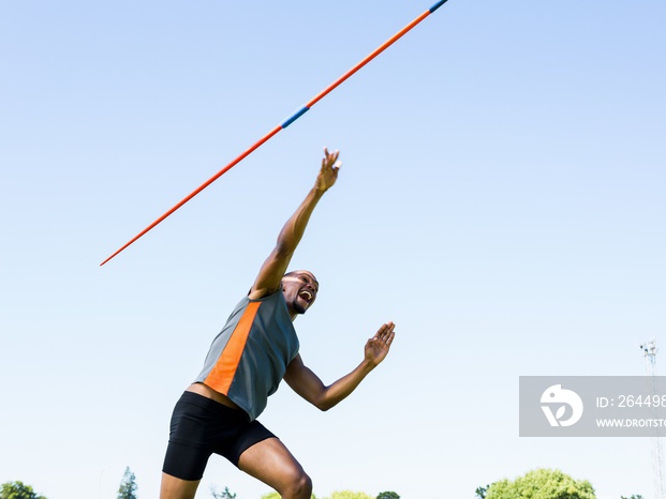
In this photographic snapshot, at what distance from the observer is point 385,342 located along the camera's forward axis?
7.97 m

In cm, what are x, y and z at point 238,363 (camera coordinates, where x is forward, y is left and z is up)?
(706, 69, -84)

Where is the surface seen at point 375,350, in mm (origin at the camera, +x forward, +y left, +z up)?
(7894, -352, -832)

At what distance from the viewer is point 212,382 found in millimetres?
7067

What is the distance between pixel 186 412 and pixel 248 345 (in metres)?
0.68

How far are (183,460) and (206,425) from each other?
303 millimetres

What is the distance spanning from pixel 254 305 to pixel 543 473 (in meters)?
66.8

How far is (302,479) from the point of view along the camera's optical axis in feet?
22.1

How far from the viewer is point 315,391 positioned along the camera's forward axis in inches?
311

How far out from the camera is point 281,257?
6.90 m

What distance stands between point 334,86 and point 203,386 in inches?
107

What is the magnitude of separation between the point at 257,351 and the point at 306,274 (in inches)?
34.6

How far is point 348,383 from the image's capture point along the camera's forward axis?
7.88 meters

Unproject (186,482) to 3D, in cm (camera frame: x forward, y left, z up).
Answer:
(700, 107, -169)

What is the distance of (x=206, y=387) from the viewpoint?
7131 millimetres

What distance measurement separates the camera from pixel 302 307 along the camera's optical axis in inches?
300

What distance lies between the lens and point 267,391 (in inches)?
287

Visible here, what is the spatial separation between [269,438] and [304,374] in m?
0.98
